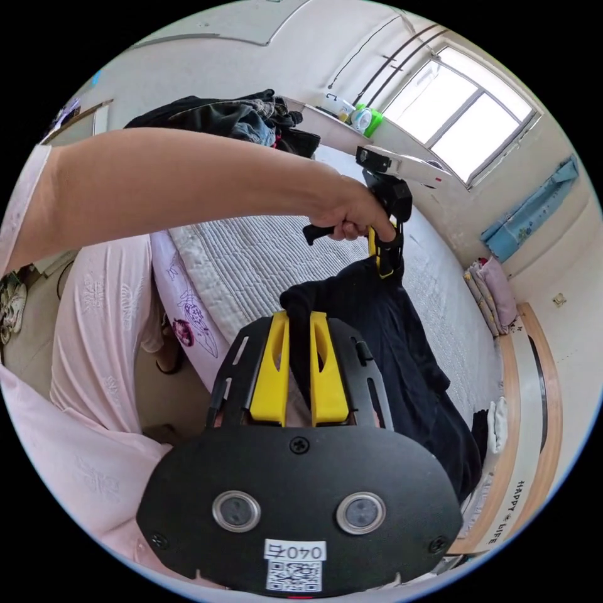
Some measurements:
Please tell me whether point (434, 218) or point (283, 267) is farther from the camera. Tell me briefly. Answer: It's point (434, 218).
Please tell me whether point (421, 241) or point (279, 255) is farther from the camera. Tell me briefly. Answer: It's point (421, 241).
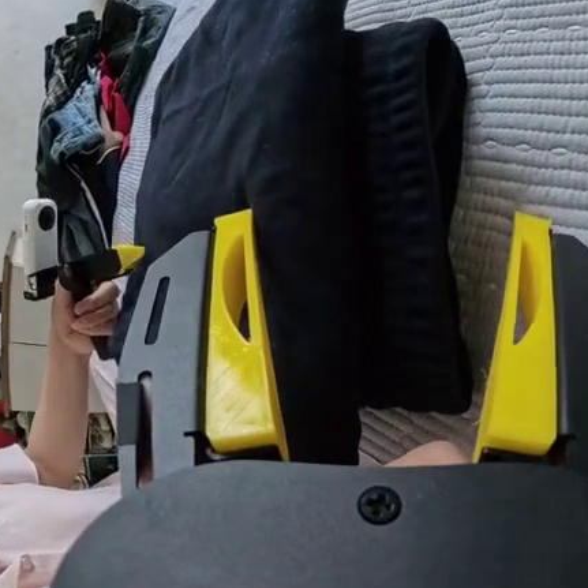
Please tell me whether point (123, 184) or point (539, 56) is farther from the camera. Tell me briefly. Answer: It's point (123, 184).
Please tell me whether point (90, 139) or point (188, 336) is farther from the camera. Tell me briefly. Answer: It's point (90, 139).
